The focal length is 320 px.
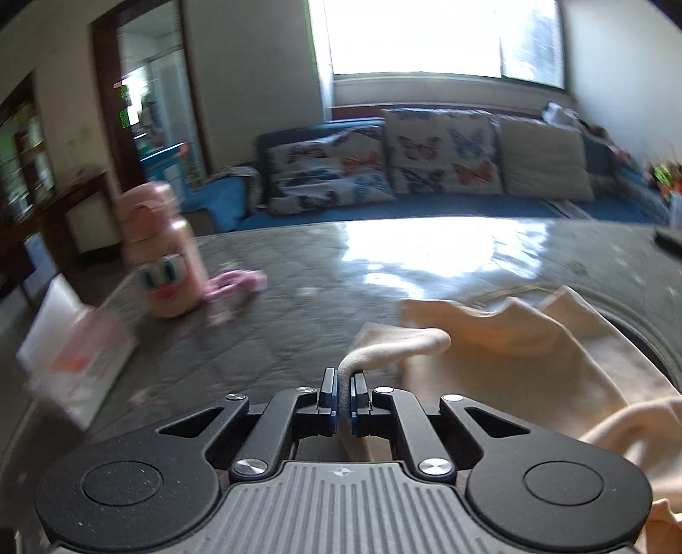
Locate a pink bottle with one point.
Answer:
[164,252]

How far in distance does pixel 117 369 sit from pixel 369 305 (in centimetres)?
27.2

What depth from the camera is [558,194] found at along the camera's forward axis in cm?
141.4

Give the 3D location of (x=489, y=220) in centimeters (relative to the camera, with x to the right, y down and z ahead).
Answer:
(23.6, -12.8, 46.3)

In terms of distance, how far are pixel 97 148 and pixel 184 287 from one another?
8.029ft

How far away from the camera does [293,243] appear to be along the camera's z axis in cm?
44.9

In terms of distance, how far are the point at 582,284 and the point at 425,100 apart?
2.293 meters

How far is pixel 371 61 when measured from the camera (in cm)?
198.6

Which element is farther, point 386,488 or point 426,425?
point 426,425

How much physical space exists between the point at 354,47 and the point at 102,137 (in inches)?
81.10

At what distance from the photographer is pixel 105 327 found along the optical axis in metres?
0.251

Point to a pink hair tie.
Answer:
(237, 284)

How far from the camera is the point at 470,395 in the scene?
21.5 centimetres

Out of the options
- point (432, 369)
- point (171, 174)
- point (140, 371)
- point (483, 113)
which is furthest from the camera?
point (171, 174)

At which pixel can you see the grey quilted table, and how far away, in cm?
(277, 324), 30.8 cm

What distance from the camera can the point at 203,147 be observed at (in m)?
1.738

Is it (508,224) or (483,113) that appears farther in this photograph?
(483,113)

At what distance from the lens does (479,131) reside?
4.628 feet

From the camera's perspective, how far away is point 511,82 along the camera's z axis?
1.880m

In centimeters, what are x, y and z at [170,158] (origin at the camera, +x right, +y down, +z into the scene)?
(-181.8, -147.4, 271.9)

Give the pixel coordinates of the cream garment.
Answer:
[533, 341]
